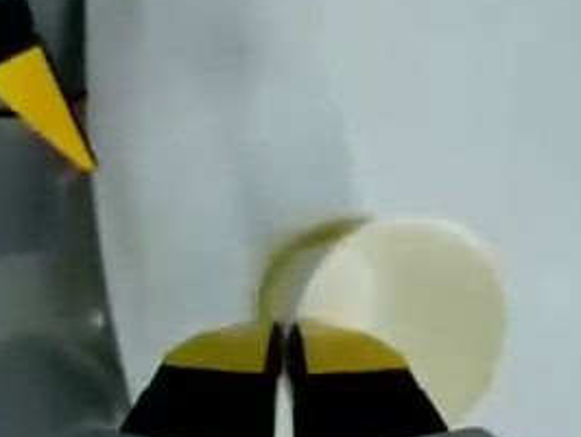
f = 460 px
From where the picture was taken, point x=453, y=12 is about 11.0 inches away.
In this image, the depth of point x=335, y=103 is roughly 10.7 inches.
The 3D distance between point x=540, y=116 and point x=446, y=134 comes to 3.0 inches.
Along the camera's viewing axis, point x=418, y=14 is 10.9 inches out.
Going straight from point x=418, y=14 to point x=453, y=12 covers 1.1 inches.
The depth of point x=540, y=116 is 11.1 inches.
The z-distance from the camera to point x=156, y=365 is 10.2 inches.
Straight-line distance, point x=335, y=103 to point x=29, y=359: 10.0 inches.
